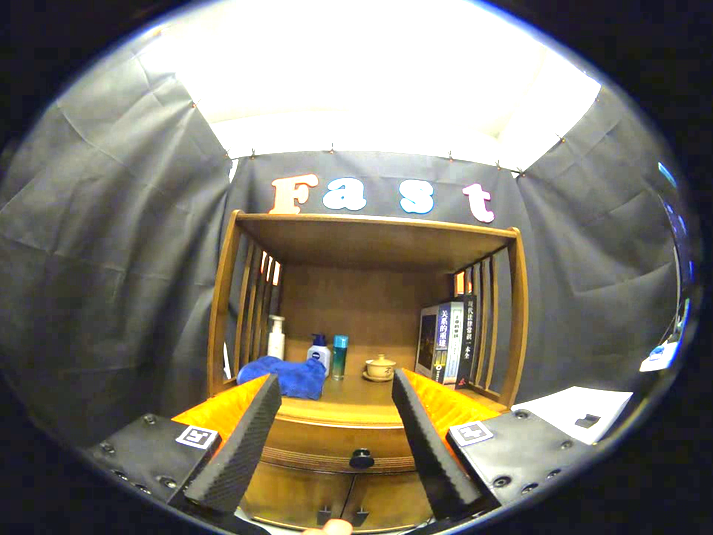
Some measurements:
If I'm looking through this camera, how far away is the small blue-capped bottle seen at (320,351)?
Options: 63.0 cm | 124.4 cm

63.0 cm

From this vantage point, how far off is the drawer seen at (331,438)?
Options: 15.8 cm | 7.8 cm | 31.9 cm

31.9 cm

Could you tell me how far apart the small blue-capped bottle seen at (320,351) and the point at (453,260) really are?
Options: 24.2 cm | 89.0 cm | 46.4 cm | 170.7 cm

46.4 cm

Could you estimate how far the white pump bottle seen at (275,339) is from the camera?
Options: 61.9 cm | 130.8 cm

61.9 cm

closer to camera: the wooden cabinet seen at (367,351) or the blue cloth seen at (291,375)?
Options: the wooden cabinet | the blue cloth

the blue cloth

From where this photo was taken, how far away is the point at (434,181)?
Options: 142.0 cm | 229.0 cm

142.0 cm

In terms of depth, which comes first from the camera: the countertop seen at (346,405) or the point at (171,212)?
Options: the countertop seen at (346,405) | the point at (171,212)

the countertop seen at (346,405)

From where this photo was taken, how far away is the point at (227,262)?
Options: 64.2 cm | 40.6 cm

40.6 cm

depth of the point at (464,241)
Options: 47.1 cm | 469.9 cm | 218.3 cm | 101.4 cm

47.1 cm

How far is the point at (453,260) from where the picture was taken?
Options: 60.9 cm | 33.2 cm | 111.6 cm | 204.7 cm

60.9 cm

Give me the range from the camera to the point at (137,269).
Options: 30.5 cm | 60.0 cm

60.0 cm

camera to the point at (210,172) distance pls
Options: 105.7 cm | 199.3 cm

105.7 cm

